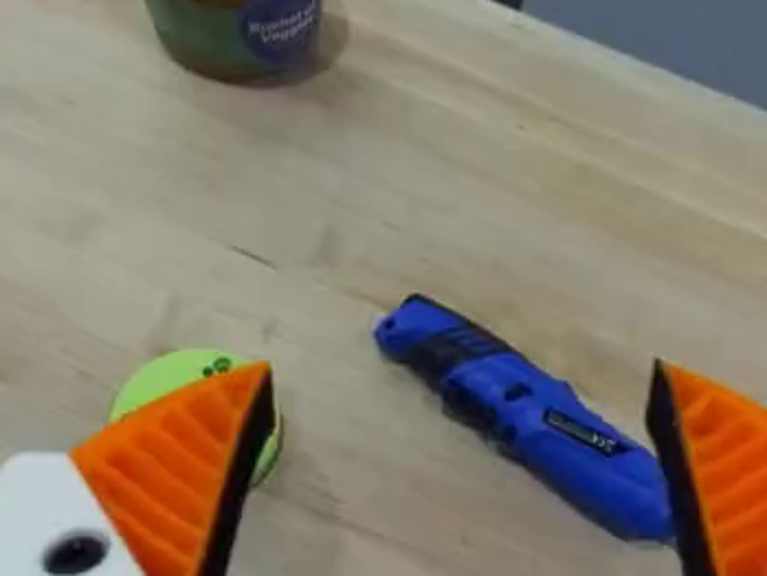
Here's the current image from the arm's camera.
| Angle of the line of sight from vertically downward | 30 deg |
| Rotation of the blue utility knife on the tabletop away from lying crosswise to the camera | 42 deg |
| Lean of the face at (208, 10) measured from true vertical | 2 deg |
